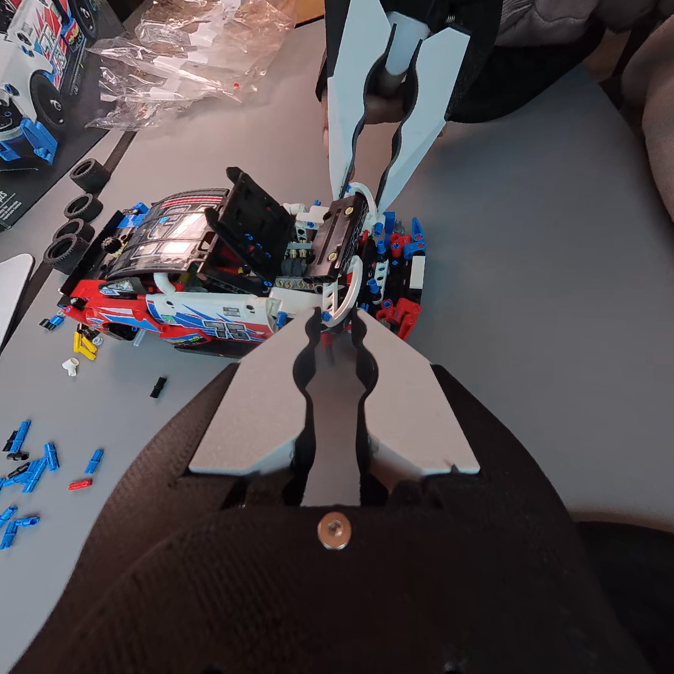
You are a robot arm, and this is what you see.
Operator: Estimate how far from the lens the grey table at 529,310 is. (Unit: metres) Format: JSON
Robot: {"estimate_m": 0.179}
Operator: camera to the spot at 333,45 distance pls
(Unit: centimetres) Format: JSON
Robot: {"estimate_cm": 15.2}
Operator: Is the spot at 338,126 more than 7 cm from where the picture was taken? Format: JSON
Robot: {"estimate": true}
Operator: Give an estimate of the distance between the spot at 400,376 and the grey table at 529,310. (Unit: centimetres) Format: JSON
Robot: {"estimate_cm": 13.8}
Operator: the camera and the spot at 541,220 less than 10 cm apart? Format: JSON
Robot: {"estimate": false}
